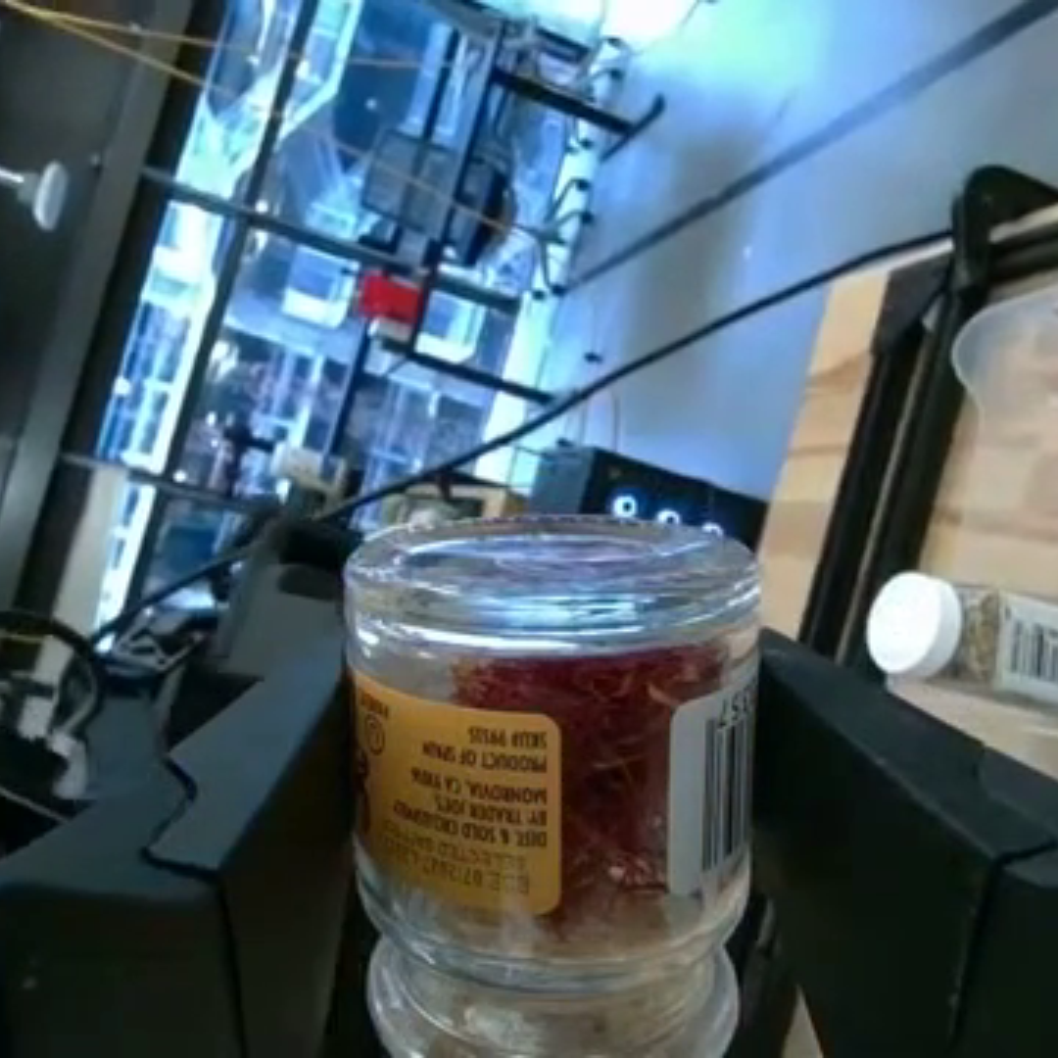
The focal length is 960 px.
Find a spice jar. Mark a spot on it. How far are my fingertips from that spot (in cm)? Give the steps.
Where the fingertips would meet: pixel (564, 685), depth ~ 10.9 cm
Spice jar: pixel (1009, 645), depth ~ 40.0 cm
Forward = object depth - fingertip depth = 40.0 - 10.9 = 29.1 cm
Right of the fingertips ~ 21.6 cm
Down from the fingertips ~ 3.3 cm
Distance = sqrt(forward**2 + right**2 + down**2) = sqrt(29.1**2 + 21.6**2 + 3.3**2) = 36.4 cm
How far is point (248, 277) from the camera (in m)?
4.286
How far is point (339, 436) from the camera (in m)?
4.136
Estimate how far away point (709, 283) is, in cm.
316.4
